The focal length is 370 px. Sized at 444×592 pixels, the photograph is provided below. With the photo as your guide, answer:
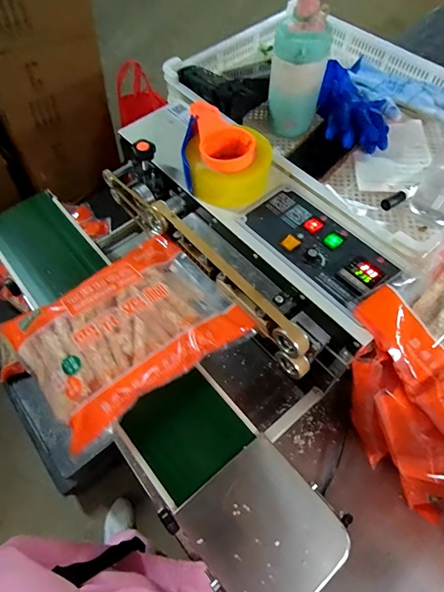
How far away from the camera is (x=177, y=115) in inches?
26.76

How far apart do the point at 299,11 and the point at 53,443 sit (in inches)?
46.77

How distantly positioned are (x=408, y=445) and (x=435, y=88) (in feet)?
2.049

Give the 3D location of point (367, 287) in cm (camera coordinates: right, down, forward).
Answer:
(18.1, -1.0, 47.9)

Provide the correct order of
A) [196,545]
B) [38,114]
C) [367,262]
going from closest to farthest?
1. [196,545]
2. [367,262]
3. [38,114]

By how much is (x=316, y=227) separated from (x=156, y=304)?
251 millimetres

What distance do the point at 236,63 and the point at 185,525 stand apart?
85.3 cm

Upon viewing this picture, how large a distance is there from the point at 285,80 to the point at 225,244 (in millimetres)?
279

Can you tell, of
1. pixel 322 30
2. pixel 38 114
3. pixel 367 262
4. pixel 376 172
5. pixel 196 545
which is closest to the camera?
pixel 196 545

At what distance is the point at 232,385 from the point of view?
679mm

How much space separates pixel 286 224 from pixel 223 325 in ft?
0.554

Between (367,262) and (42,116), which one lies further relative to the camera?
(42,116)

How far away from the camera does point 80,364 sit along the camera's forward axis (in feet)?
1.552

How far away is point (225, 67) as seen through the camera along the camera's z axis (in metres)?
0.789

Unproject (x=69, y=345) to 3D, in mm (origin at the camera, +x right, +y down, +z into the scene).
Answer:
(-202, 66, 483)

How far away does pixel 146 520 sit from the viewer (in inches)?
44.87

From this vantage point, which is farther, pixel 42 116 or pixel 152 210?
pixel 42 116

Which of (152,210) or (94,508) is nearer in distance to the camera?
(152,210)

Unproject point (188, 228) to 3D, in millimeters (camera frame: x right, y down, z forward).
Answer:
(-52, -103, 577)

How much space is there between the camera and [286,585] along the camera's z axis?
0.413m

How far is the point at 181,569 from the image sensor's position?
1.635 feet

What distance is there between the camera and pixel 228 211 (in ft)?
1.836

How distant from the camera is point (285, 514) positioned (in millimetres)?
448
